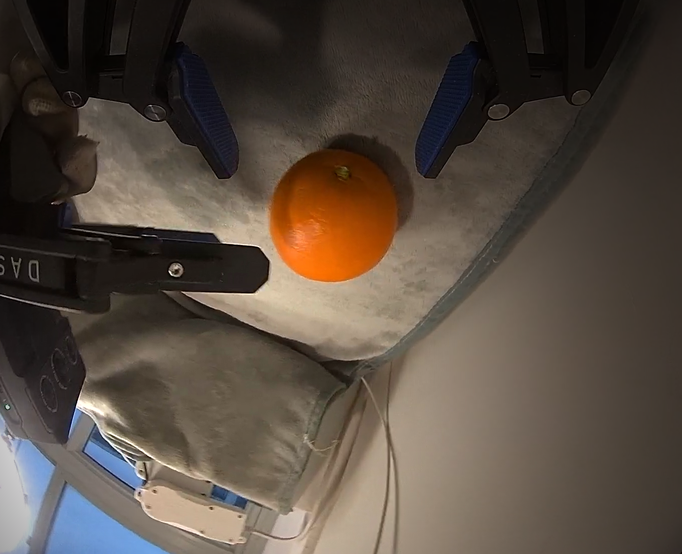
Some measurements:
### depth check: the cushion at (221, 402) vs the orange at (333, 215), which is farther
cushion

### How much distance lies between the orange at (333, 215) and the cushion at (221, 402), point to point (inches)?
10.7

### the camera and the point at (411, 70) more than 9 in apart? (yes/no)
No.

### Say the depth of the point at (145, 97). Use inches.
2.3

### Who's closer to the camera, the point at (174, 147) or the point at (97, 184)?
point at (174, 147)

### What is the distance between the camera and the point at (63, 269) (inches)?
2.6

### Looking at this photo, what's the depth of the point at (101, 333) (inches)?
11.6

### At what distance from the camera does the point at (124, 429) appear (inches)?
9.5

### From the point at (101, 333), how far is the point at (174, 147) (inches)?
10.7

